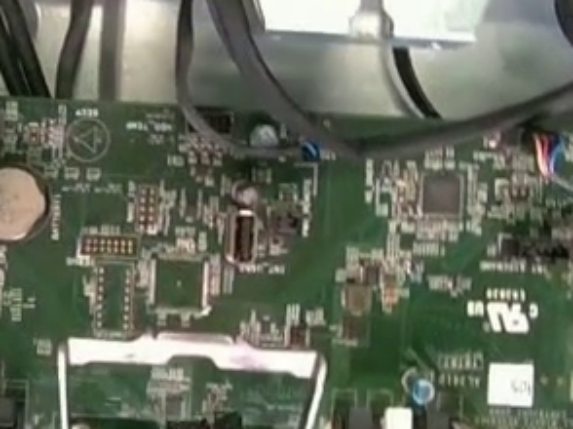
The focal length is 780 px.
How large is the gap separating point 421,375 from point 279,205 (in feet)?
0.208

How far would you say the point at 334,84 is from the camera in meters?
0.239

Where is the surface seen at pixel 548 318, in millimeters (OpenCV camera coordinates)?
(74, 29, 240)

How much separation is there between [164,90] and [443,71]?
0.280 ft

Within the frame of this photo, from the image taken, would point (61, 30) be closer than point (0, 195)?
No

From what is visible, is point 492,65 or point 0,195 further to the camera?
point 492,65

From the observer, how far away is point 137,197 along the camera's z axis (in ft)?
0.716

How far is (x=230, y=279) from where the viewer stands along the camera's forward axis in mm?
224

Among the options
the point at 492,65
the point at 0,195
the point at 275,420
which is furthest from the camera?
the point at 492,65

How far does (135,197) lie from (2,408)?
0.066 metres

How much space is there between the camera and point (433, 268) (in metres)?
0.233

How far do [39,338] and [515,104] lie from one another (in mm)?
149

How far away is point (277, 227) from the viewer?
225 mm

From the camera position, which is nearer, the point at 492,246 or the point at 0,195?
the point at 0,195

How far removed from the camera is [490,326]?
237 mm

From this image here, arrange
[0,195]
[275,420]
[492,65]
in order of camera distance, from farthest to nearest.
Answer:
[492,65]
[275,420]
[0,195]

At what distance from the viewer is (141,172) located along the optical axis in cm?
21.8

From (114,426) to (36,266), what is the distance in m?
0.050

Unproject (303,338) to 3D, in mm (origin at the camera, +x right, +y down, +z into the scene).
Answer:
(4, 35, 228)

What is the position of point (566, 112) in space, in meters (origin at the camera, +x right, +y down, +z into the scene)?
(0.084, -0.032, 0.247)

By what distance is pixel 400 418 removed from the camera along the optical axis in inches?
8.49

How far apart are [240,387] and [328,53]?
102mm

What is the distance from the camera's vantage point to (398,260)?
0.760ft
